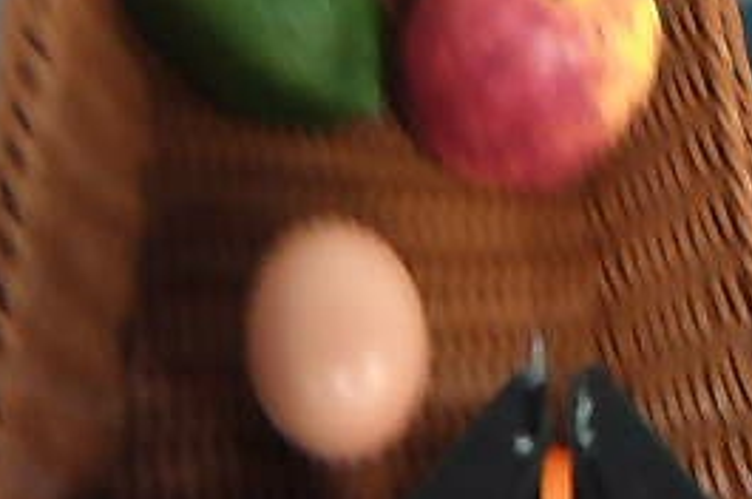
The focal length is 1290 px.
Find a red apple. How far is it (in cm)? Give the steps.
Pixel: (529, 38)
Opposite edges: (413, 9), (642, 100)
Size in pixels = √((642 − 413)² + (100 − 9)²) = 246 px
Physical size ≈ 6.7 cm
Depth = focal length × physical size ÷ size in pixels = 1290 × 6.7 ÷ 246 = 35.1 cm
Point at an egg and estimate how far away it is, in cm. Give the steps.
Pixel: (336, 327)
Opposite edges: (339, 219), (339, 460)
Size in pixels = 460 − 219 = 241 px
Physical size ≈ 5.9 cm
Depth = focal length × physical size ÷ size in pixels = 1290 × 5.9 ÷ 241 = 31.6 cm
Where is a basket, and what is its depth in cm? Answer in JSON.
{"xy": [109, 440], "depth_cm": 30.8}
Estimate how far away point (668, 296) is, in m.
0.358
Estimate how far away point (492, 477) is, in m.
0.102
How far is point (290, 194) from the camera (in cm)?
35.9
